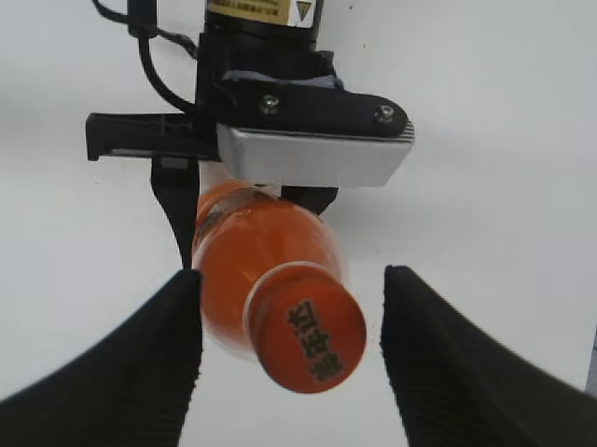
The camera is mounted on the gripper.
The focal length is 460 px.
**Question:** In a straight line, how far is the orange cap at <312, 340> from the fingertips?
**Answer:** 11 mm

